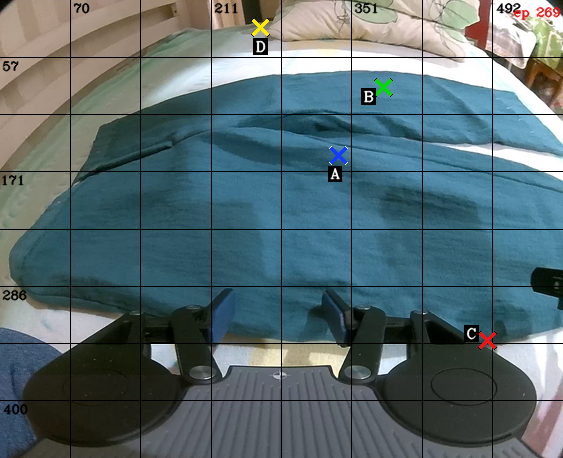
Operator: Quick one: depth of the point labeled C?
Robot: around 145 mm
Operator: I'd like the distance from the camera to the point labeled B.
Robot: around 340 mm
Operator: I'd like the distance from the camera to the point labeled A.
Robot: around 236 mm
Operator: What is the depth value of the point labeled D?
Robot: around 736 mm
